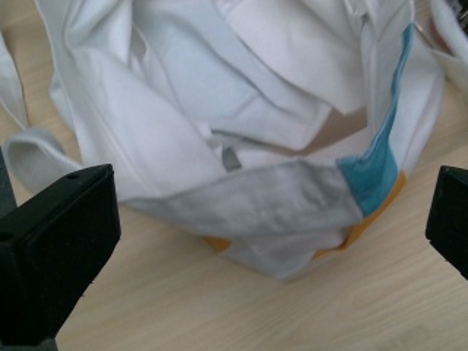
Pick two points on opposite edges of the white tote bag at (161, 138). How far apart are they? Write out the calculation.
True span ~ 24.5 cm
Edges: (12, 138), (426, 138)
Apparent span = 426 - 12 = 414 px
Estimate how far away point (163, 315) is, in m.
0.232
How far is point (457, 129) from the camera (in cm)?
25.1
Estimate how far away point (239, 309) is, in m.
0.229
